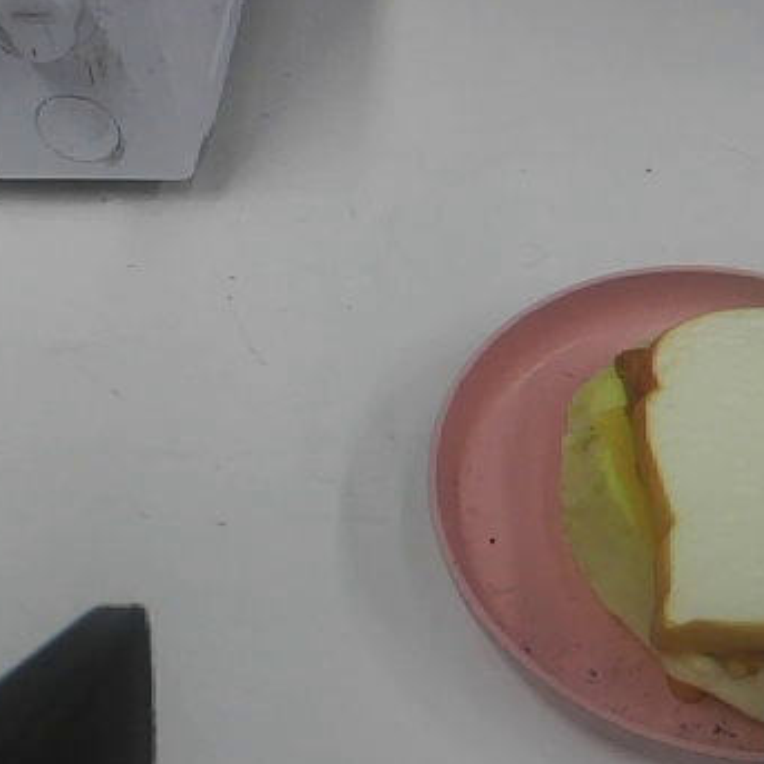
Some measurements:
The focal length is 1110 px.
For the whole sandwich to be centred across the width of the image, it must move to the left.
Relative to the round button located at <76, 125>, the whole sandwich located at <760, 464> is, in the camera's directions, 0.27 m to the right, 0.14 m down and 0.13 m back.
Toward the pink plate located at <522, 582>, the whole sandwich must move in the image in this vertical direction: down.
